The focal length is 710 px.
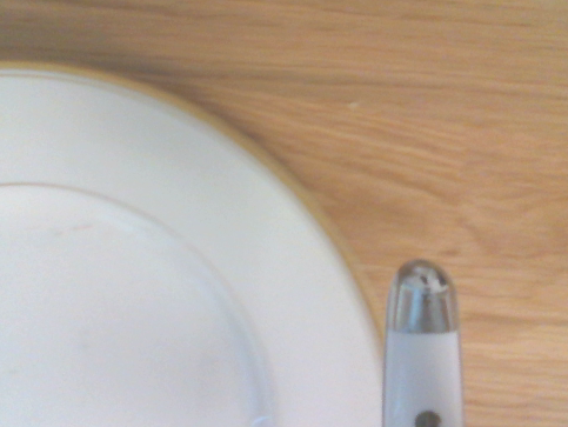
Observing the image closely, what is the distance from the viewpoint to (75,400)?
257 mm

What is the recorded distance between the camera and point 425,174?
25.9 cm

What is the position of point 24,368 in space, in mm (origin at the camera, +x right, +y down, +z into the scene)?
(-93, 55, 256)

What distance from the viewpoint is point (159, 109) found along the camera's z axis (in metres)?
0.24

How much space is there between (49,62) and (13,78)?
0.056ft

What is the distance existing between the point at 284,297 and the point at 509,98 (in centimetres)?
10.8

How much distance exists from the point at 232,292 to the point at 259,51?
0.09 metres

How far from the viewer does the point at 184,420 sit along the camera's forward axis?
257 millimetres

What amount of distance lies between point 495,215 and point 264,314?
9.0 cm

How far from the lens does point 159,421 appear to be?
257mm

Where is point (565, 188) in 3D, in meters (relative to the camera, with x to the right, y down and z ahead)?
(0.100, -0.009, 0.259)

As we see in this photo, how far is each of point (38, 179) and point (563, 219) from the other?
0.615ft

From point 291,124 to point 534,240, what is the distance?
0.10 metres

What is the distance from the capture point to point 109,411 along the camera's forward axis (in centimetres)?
25.7

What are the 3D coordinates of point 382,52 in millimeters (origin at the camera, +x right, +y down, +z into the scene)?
(36, -59, 259)

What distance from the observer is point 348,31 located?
259mm

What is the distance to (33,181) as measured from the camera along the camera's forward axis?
0.25m

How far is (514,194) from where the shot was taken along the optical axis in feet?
0.85
